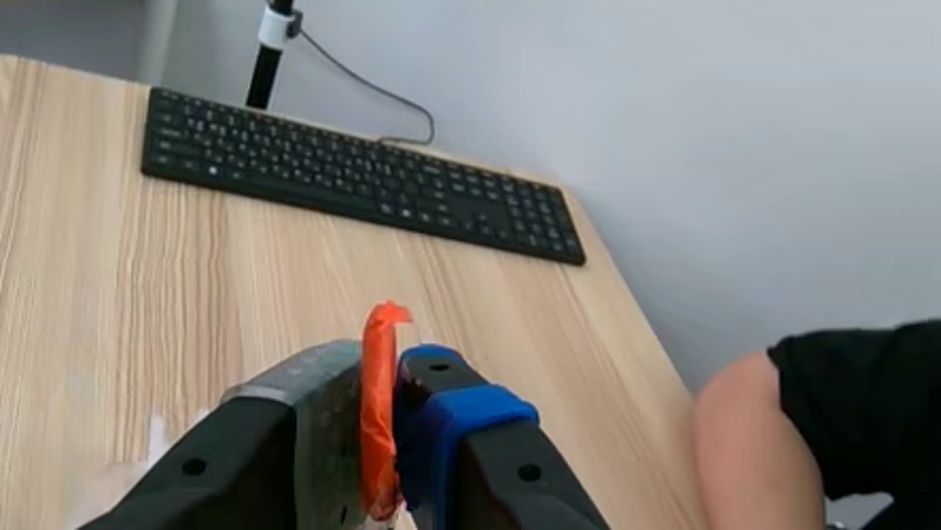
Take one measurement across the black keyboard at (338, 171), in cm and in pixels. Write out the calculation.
Actual size ≈ 41.3 cm
Opposite edges: (145, 130), (572, 221)
Apparent size = √((572 - 145)² + (221 - 130)²) = 437 px
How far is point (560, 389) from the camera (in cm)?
67.2
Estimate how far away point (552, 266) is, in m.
0.81
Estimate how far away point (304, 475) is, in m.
0.11
